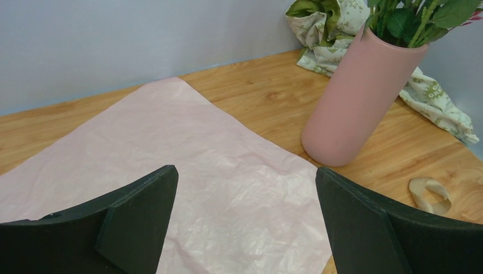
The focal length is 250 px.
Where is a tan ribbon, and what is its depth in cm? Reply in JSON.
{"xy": [425, 182], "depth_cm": 49.9}
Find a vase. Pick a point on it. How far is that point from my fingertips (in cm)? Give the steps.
Where the fingertips would meet: at (244, 170), depth ≈ 14.9 cm
Vase: at (377, 65), depth ≈ 32.9 cm
Ahead = object depth - fingertip depth = 32.9 - 14.9 = 18.0 cm
Right of the fingertips ≈ 17.9 cm
Down from the fingertips ≈ -11.8 cm
Total distance = √(ahead² + right² + down²) = √(18.0² + 17.9² + (-11.8)²) = 28.0 cm
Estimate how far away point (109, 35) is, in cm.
50.0
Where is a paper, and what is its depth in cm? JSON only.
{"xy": [247, 228], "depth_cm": 43.0}
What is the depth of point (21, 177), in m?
0.45
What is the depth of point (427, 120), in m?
0.62
